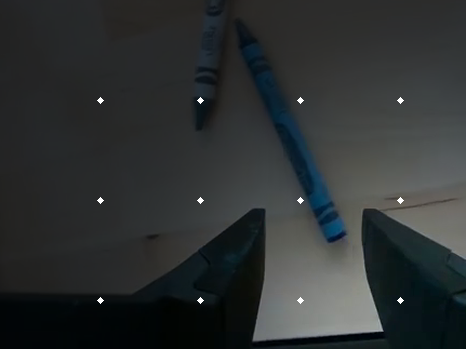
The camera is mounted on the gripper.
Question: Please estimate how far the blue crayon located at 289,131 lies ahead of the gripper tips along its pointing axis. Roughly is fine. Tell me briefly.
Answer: Around 3 cm forward.

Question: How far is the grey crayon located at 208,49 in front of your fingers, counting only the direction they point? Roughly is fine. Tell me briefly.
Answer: About 5 cm along the axis.

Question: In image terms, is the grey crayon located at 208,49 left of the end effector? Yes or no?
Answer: Yes.

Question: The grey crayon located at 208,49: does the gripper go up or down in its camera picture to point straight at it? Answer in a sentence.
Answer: Camera frame says up.

